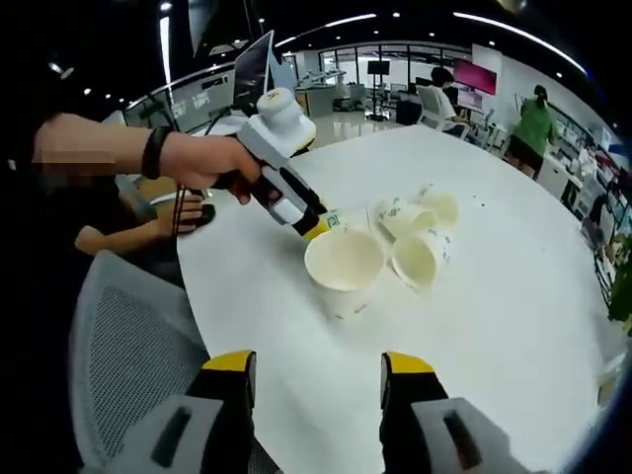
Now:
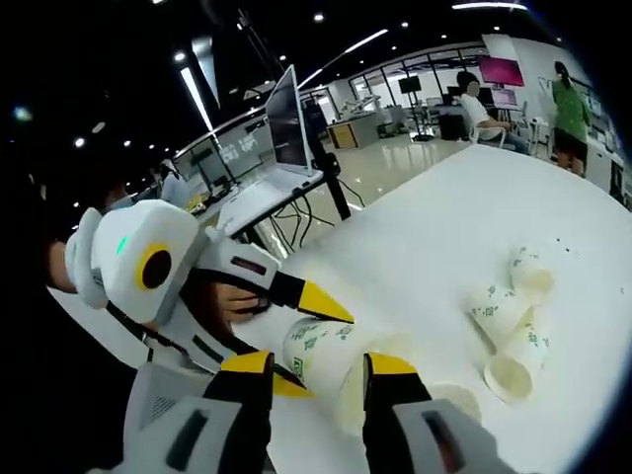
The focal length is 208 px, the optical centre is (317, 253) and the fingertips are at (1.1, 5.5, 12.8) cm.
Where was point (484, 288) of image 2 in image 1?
[391, 199]
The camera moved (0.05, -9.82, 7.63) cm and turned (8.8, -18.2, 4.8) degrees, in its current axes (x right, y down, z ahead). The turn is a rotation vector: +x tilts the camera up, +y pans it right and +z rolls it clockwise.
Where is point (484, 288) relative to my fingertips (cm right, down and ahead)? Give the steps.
Same point in image 1: (391, 199)
Lens distortion: too large to triangulate
Depth by eye ≈ 19.2 cm
Right of the camera ≈ 20.6 cm
Down from the camera ≈ 4.3 cm
From the fingertips = (right, down, depth) − fingertips = (20.6, 4.3, 19.2) − (1.1, 5.5, 12.8) = (19.5, -1.2, 6.4) cm
Between the fingers? no
